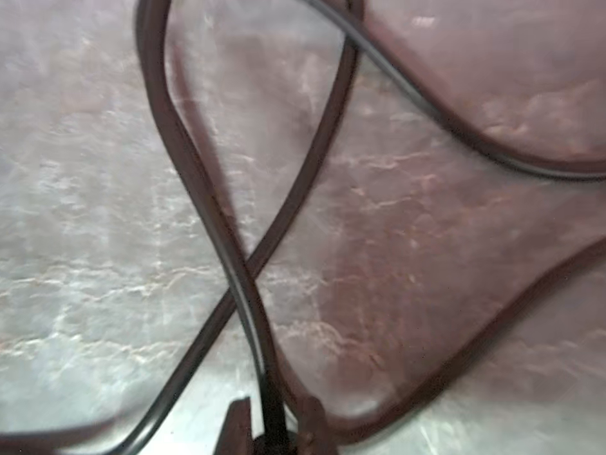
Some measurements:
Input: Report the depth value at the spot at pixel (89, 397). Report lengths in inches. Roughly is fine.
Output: 5
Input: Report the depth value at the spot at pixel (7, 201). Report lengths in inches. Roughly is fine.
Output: 6
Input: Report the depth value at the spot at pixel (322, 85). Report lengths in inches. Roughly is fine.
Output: 5
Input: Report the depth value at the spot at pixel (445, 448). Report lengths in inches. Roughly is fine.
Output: 5
